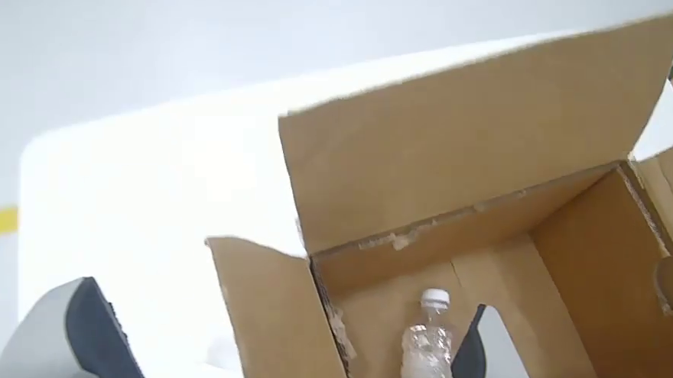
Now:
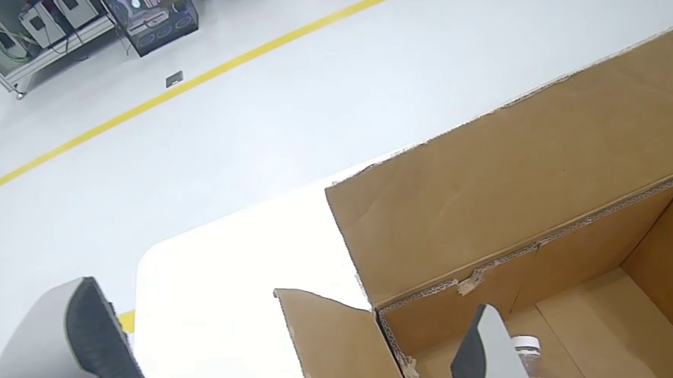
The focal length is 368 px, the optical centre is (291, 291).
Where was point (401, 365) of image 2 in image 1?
[329, 317]
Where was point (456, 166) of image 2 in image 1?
[422, 117]
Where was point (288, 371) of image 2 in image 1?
[205, 302]
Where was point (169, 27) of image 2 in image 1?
out of view
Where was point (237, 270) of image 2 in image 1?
[151, 183]
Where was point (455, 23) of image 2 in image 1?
out of view
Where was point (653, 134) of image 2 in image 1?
[604, 119]
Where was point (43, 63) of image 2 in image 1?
out of view
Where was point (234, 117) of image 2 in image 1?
out of view
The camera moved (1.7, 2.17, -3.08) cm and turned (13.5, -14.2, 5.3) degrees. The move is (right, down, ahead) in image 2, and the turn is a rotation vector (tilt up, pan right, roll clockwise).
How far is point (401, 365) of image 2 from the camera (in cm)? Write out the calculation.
Same point in image 1: (329, 317)
Lens distortion: small
With the camera's turn undone = (329, 317) rotated by (-13.5, 14.2, -5.3) degrees = (437, 403)
Shift in y = 403 - 365 = 38 px
Pixels from centre = 403 - 291 = 112 px
Depth = (focal length · move down - pixels from centre · move ahead) / shift = (368 · 2.17 - 112 · (-3.08)) / 38 = (798.56 - (-344.96)) / 38 = 1143.52 / 38 = 30.1 cm
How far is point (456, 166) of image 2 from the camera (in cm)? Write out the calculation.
Same point in image 1: (422, 117)
Lens distortion: small
With the camera's turn undone = (422, 117) rotated by (-13.5, 14.2, -5.3) degrees = (506, 185)
Shift in x = 506 - 456 = 50 px
Pixels from centre = 506 - 291 = 215 px
Depth = (focal length · move right - pixels from centre · move ahead) / shift = (368 · 1.7 - 215 · (-3.08)) / 50 = (625.6 - (-662.2)) / 50 = 1287.8 / 50 = 25.8 cm
